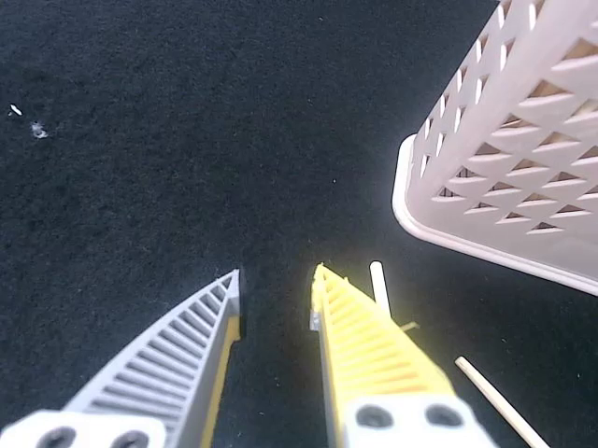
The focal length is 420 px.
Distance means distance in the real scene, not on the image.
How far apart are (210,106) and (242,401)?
5.98 inches

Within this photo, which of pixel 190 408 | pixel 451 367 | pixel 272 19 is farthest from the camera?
pixel 272 19

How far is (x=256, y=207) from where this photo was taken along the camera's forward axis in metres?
0.207

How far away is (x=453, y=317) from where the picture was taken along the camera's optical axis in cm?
19.6

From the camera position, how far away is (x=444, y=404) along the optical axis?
76mm

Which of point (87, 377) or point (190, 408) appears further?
point (87, 377)

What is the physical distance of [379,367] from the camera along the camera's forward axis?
0.091 m

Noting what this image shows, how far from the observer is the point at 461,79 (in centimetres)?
19.6

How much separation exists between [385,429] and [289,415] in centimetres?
10.2

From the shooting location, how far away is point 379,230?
0.700ft

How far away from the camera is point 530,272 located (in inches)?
8.42

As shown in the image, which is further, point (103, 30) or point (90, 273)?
point (103, 30)

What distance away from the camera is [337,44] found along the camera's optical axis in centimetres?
28.3

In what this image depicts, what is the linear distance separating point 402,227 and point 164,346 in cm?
15.1

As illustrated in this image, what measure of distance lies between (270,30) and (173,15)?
0.061 m

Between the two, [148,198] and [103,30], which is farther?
[103,30]

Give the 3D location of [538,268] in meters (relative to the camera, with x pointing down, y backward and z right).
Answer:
(0.025, -0.213, 0.125)

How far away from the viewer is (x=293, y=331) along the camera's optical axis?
7.07 inches

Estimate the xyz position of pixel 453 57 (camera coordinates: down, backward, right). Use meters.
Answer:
(-0.113, -0.299, 0.116)

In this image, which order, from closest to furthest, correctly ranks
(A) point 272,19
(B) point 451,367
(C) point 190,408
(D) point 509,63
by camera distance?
(C) point 190,408 → (D) point 509,63 → (B) point 451,367 → (A) point 272,19

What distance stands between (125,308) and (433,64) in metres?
0.246

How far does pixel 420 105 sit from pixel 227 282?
0.199m

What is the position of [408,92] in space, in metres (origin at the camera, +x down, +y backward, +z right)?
(-0.079, -0.271, 0.076)
